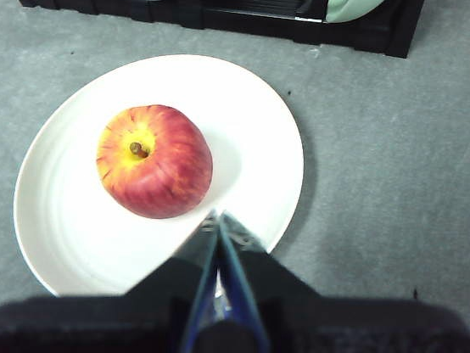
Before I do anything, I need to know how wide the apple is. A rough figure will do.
7 centimetres

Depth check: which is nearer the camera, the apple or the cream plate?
the apple

